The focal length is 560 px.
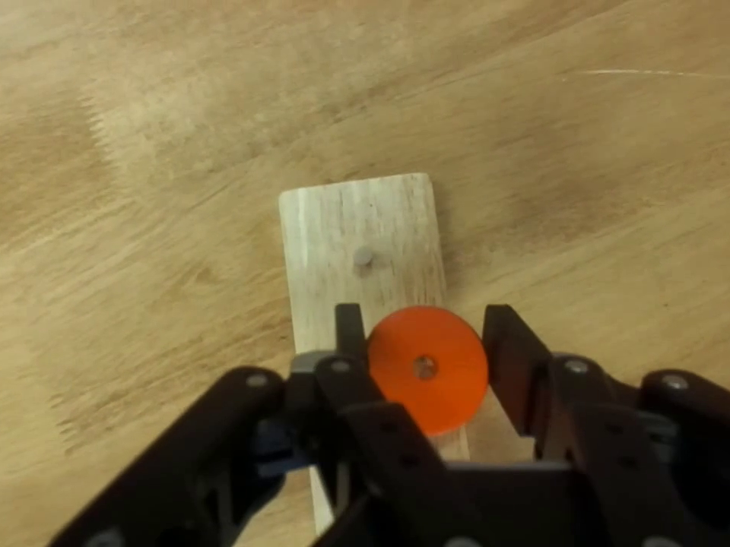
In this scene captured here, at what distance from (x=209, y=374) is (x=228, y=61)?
11.8 cm

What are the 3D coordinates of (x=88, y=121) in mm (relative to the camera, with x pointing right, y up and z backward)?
(-104, 58, -204)

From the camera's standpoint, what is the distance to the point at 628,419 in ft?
0.34

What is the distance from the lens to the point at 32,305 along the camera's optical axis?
0.20m

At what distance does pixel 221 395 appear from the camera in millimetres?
111

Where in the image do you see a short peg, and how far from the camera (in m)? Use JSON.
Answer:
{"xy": [363, 262], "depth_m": 0.193}

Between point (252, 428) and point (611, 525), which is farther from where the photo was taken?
point (252, 428)

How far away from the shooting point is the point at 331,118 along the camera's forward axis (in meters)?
0.21

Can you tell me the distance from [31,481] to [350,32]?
20.3 centimetres

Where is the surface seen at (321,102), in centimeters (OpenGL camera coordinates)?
(-1.7, 6.4, -20.9)

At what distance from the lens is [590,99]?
21.4 centimetres

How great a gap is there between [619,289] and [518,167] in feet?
0.19

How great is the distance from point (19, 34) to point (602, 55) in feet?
0.72

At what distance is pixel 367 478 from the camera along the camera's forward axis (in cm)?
8.7

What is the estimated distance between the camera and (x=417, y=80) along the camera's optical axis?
21.2cm

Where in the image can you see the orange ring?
(452, 371)

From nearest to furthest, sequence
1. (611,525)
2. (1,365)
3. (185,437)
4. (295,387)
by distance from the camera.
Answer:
(611,525)
(185,437)
(295,387)
(1,365)

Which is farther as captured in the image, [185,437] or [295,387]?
[295,387]

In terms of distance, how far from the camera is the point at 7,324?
0.20 m
